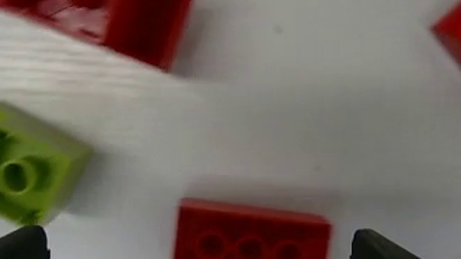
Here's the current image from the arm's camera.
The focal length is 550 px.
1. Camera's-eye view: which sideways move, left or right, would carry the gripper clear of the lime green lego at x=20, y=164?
Right.
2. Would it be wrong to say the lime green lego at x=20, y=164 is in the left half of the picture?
No.
